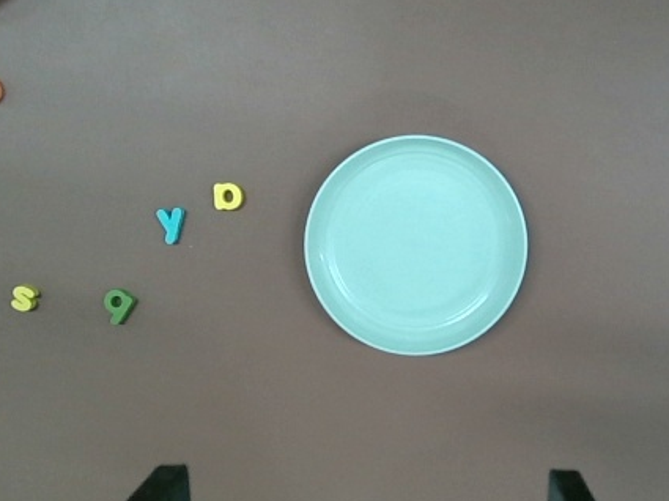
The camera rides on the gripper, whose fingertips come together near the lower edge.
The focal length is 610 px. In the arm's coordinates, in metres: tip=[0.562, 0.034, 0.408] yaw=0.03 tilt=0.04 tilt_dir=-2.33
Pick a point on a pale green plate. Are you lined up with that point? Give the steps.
Pale green plate: at (414, 244)
Spot straight below the gripper: (410, 262)
Gap right in the image ≈ 0.005 m
Gap up in the image ≈ 0.017 m
Image right, in the arm's axes = (cos(yaw), sin(yaw)) = (cos(0.03), sin(0.03)) = (1.000, 0.030)
Image up, in the arm's axes = (-sin(yaw), cos(yaw)) = (-0.030, 1.000)
Move = gap right · image right + gap up · image up = 0.005 · (1.000, 0.030) + 0.017 · (-0.030, 1.000) = (0.004, 0.017) m
New position = tip + move = (0.562, 0.034) + (0.004, 0.017) = (0.566, 0.051) m
Length of the move = √(0.004² + 0.017²) = 0.017 m
Lined up (within 0.02 m)? 0.017 < 0.02, so yes
